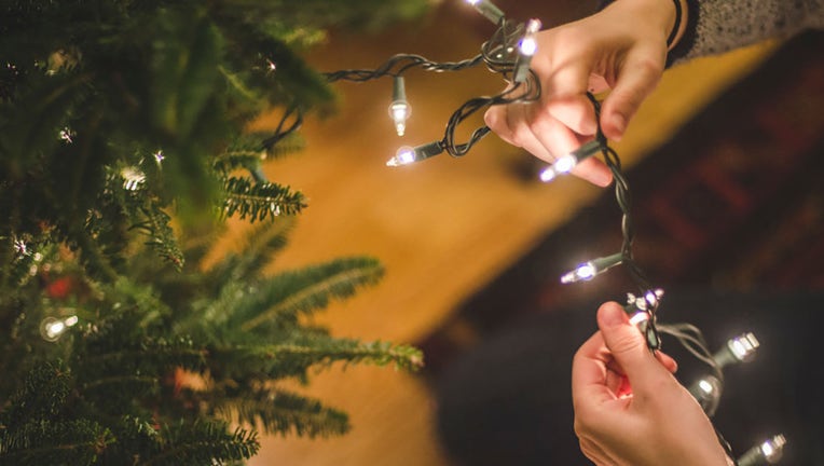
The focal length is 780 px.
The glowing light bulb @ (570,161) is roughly 1.0 cm across.
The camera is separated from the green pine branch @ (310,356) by 61.3 cm.
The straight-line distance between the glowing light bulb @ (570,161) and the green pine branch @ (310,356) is 25.2 cm.
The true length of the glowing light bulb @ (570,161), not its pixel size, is 4.6 cm.
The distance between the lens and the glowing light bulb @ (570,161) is 52.3 cm.
